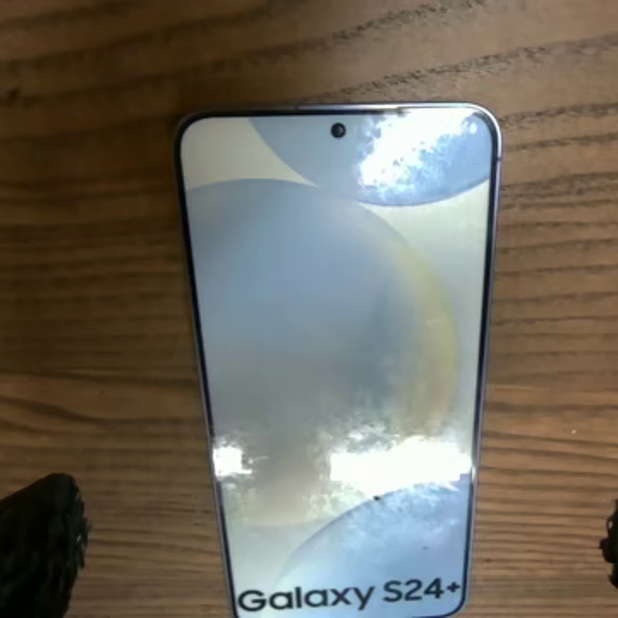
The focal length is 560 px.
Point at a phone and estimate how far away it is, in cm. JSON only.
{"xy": [340, 194], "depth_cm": 13.9}
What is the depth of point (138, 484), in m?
0.165
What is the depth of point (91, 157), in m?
0.132
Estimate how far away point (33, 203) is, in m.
0.135
